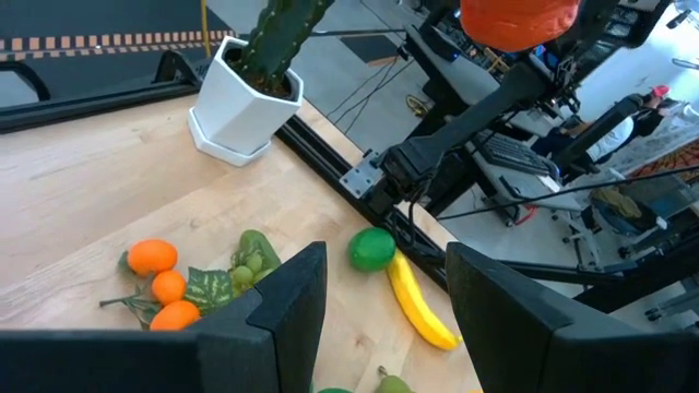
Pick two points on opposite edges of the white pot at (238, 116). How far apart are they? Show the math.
Real size ≈ 11.7 cm
Edges: (203, 85), (280, 127)
Size in the image = √((280 − 203)² + (127 − 85)²) = 88 px
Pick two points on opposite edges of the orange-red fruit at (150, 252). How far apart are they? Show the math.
Real size ≈ 3.5 cm
Edges: (147, 239), (156, 273)
Size in the image = √((156 − 147)² + (273 − 239)²) = 35 px
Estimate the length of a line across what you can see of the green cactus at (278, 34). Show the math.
Real size ≈ 5.9 cm
Edges: (257, 21), (299, 47)
Size in the image = √((299 − 257)² + (47 − 21)²) = 49 px
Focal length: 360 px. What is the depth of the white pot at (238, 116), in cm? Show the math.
Depth = focal length × real size ÷ size in the image = 360 × 11.7 ÷ 88 = 47.9 cm
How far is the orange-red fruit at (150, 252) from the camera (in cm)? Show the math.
Depth = focal length × real size ÷ size in the image = 360 × 3.5 ÷ 35 = 36.0 cm
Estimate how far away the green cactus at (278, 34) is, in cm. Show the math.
Depth = focal length × real size ÷ size in the image = 360 × 5.9 ÷ 49 = 43.3 cm
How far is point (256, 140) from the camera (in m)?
0.529
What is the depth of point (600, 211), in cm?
369.6
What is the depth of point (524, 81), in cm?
57.8
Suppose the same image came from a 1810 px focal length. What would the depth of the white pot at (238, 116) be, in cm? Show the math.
Depth = focal length × real size ÷ size in the image = 1810 × 11.7 ÷ 88 = 240.6 cm
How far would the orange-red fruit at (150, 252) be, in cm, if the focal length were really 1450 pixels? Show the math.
Depth = focal length × real size ÷ size in the image = 1450 × 3.5 ÷ 35 = 145.0 cm
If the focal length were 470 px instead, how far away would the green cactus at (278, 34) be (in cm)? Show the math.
Depth = focal length × real size ÷ size in the image = 470 × 5.9 ÷ 49 = 56.6 cm
